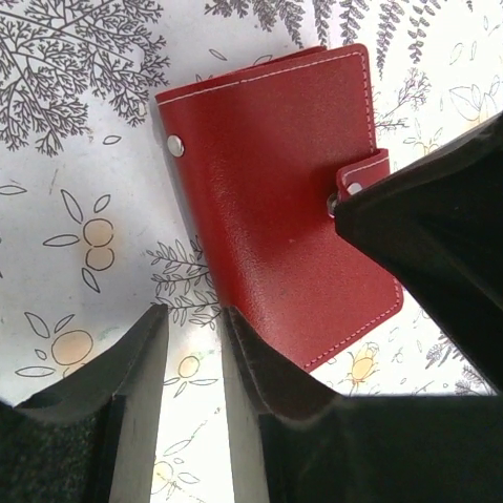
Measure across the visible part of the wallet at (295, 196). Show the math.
Real size ≈ 10.5 cm
Edges: (257, 65), (341, 349)
Apparent size = √((341 − 257)² + (349 − 65)²) = 296 px
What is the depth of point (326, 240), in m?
0.158
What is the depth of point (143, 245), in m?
0.147
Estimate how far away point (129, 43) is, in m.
0.136
